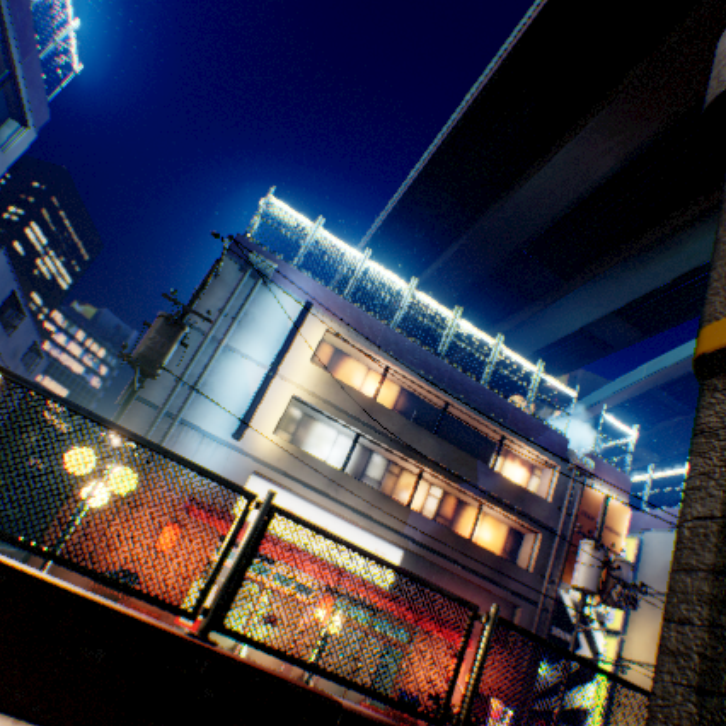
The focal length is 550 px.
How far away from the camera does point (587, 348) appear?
38525 mm

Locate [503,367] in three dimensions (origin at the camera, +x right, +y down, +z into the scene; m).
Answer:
(10.61, 0.50, 41.26)

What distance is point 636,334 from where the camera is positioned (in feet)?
116

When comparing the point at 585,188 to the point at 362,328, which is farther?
the point at 585,188

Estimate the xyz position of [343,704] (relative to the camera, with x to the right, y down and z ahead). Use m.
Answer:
(-0.15, 2.70, 4.04)

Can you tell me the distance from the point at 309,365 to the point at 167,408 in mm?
5084

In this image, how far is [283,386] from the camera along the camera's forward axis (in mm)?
18895

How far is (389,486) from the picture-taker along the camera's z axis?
66.5 ft

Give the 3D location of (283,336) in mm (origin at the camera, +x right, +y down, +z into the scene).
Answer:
(-2802, -843, 19515)

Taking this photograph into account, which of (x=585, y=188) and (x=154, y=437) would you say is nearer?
(x=154, y=437)

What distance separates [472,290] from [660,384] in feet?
45.8

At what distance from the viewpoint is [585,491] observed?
22.2 m

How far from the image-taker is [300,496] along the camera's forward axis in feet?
59.4

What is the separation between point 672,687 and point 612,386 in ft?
138

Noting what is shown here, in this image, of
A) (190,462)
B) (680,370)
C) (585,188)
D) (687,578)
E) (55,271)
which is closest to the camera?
(687,578)

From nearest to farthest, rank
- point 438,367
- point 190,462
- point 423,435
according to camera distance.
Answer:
point 190,462, point 423,435, point 438,367

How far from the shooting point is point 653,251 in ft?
91.9

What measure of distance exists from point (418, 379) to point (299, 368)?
4.76 meters

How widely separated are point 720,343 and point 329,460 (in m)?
16.0

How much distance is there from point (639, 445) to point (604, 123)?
1010 inches

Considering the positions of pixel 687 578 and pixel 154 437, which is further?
pixel 154 437

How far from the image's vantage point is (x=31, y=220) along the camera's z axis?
8047 cm

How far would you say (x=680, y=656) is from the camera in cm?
356
